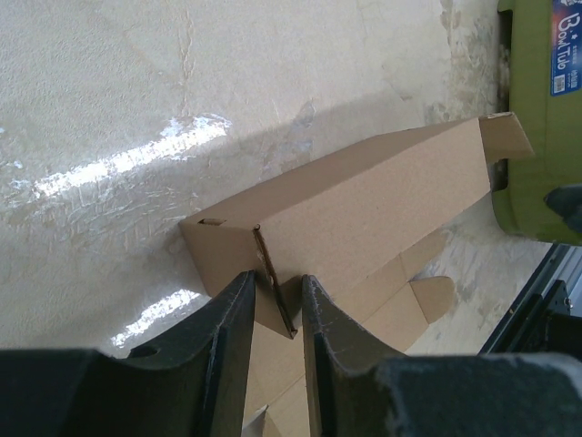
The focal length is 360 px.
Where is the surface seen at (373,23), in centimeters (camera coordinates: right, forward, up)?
(6.8, 31.2, 17.6)

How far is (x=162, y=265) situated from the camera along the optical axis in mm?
202

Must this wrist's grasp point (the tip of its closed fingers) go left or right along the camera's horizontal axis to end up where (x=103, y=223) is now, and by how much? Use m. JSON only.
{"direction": "left", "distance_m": 0.093}

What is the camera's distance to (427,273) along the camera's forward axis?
0.360 metres

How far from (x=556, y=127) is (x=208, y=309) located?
0.440m

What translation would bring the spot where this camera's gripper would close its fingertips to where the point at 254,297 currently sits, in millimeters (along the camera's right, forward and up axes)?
(-10, 1, -7)

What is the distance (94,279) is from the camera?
0.181 metres

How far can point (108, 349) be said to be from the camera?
0.606 feet

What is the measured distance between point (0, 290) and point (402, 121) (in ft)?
1.050

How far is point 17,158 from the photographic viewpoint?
162 mm

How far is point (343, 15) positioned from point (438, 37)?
144 millimetres

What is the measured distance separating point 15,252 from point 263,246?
4.70 inches

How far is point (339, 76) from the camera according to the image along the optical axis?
286mm

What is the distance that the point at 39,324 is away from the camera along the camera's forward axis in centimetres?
16.7

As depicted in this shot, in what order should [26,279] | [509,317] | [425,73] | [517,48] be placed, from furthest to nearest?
1. [509,317]
2. [517,48]
3. [425,73]
4. [26,279]

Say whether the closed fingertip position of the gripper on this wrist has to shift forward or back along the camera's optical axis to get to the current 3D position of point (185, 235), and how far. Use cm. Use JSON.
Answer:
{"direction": "forward", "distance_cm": 5.5}

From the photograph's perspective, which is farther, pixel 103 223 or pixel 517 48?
pixel 517 48

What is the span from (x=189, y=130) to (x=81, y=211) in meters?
0.075

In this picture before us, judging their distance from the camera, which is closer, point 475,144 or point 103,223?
point 103,223

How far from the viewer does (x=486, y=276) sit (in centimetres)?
43.8

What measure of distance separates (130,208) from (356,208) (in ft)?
0.398

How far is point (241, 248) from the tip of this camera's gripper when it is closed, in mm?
20

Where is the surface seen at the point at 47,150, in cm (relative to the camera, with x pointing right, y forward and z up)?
(-12.0, 16.9, 3.4)

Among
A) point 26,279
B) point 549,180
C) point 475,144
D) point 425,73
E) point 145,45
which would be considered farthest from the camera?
point 549,180

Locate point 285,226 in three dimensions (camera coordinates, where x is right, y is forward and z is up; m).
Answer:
(-0.005, 0.143, -0.002)

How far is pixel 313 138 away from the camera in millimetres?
270
